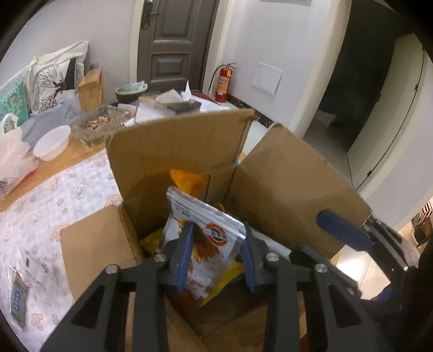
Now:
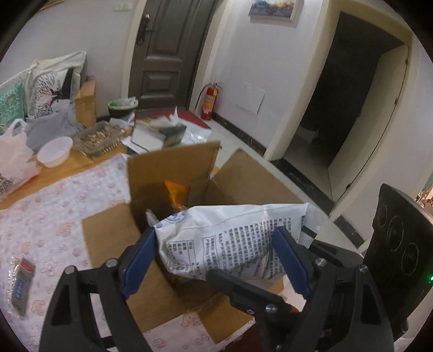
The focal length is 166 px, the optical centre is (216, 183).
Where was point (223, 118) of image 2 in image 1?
[239, 99]
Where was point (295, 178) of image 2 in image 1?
hidden
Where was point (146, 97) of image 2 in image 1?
[156, 81]
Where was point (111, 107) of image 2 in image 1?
[119, 93]
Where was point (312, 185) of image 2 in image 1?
hidden
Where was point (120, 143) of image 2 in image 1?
[123, 126]
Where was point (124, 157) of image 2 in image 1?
hidden
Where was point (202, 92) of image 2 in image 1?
[215, 74]
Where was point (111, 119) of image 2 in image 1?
[119, 105]
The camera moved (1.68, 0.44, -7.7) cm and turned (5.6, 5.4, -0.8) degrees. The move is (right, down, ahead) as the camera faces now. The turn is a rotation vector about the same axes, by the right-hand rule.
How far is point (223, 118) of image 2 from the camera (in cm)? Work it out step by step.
In image 1: (239, 99)
Lens distortion: too large to triangulate
Depth ≈ 194.2 cm
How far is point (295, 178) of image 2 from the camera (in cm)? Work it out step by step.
In image 1: hidden, so can't triangulate
Depth ≈ 155.2 cm
